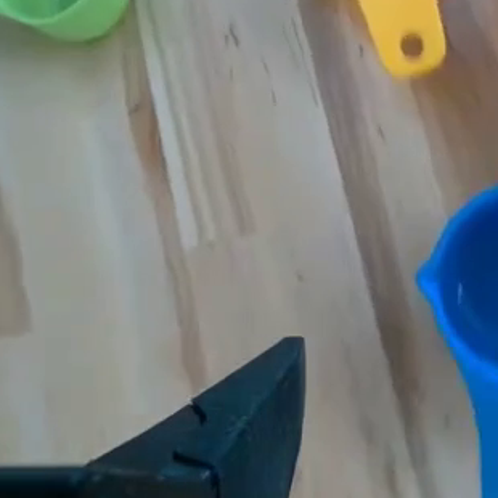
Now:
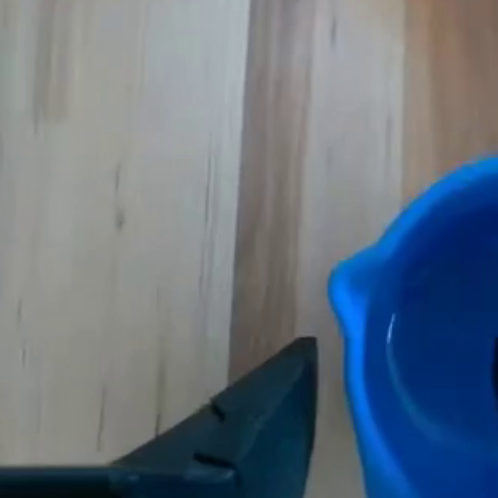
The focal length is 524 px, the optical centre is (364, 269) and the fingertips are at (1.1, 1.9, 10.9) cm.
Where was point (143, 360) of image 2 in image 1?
[335, 349]
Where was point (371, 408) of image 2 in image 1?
[463, 343]
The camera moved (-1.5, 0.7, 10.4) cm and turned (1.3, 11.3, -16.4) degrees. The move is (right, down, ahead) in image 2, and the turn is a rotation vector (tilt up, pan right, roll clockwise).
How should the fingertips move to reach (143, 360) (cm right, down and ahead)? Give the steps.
Match in image 1: (335, 349)
Lens distortion: small
With the camera's turn undone = (335, 349) rotated by (-1.3, -11.3, 16.4) degrees = (206, 337)
Disparity in x = 206 - 143 = 63 px
Pixels from centre = 206 - 364 = -158 px
Depth = (focal length · move right - pixels from centre · move ahead) / disparity = (524 · (-1.5) - (-158) · 10.4) / 63 = (-786 - (-1643.2)) / 63 = 857.2 / 63 = 13.6 cm
Right of the camera = (x - centre x) · depth / focal length = (143 - 364) · 13.6 / 524 = -5.7 cm
Down from the camera = (y - centre y) · depth / focal length = (360 - 269) · 13.6 / 524 = 2.4 cm
Offset = (right, down, depth) - fingertips = (-5.7, 2.4, 13.6) - (1.1, 1.9, 10.9) = (-6.8, 0.5, 2.7) cm
Is that point where the fingertips would close? no
